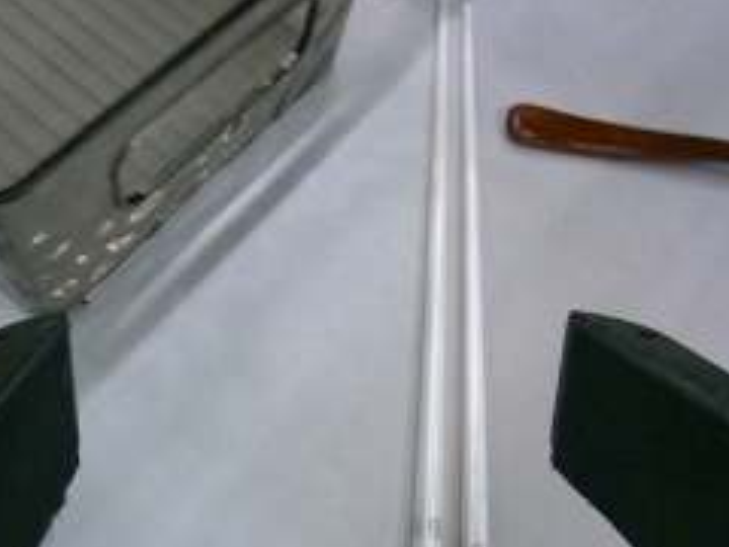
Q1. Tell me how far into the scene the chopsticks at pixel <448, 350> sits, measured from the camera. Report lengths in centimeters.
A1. Looks like 22.5 cm.

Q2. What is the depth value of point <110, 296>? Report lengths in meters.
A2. That's 0.202 m.

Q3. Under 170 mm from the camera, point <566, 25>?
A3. No

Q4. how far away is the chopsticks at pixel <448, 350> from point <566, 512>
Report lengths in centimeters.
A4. Roughly 6.1 cm.

